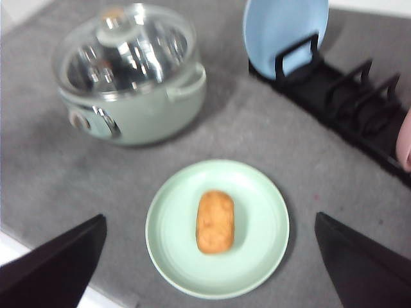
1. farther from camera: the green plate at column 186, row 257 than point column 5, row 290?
Yes
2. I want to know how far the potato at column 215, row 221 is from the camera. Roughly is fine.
15 inches
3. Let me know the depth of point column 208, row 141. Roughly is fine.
21 inches
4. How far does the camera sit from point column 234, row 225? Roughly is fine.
17 inches
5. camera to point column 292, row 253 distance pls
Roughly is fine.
16 inches
